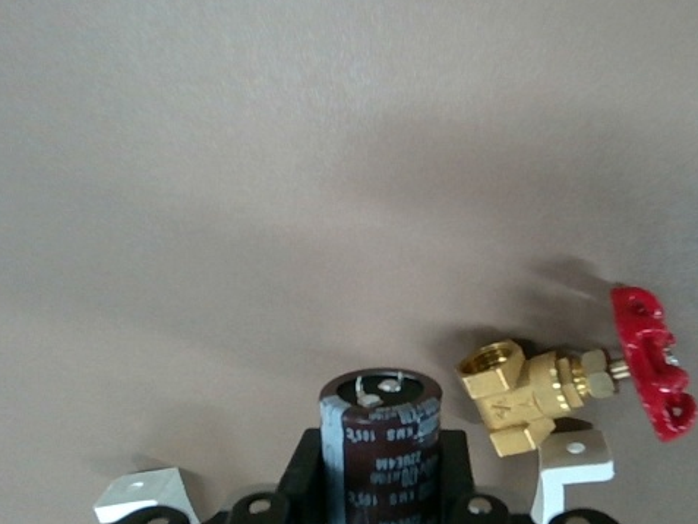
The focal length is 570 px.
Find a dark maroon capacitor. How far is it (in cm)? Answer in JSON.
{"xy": [381, 474], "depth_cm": 12.9}
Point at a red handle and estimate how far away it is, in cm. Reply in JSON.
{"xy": [653, 363], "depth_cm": 17.2}
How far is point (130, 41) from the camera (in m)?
0.201
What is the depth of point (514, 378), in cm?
19.7
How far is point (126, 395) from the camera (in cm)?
23.3
